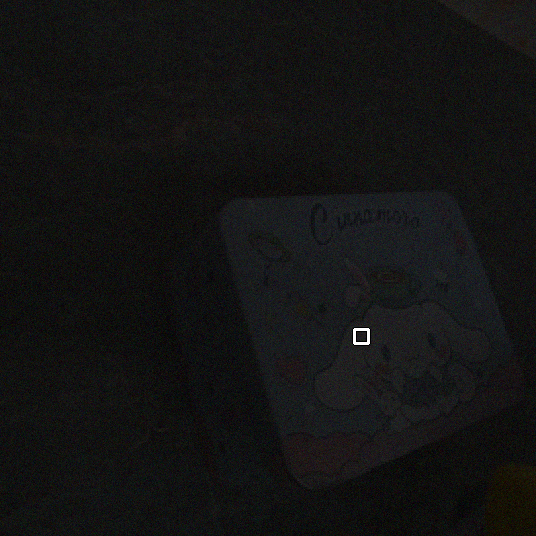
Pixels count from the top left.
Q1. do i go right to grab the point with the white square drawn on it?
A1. Yes

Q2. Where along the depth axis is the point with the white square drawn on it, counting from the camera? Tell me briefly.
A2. The point with the white square drawn on it sits about 0.247 metres away.

